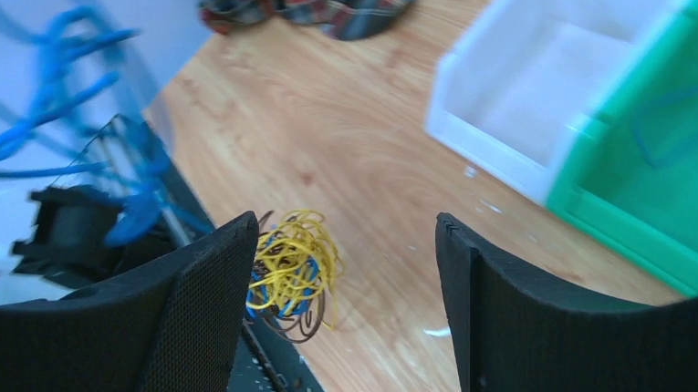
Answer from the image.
### How much space is there between your fingertips and the white plastic bin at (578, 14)?
~0.33 meters

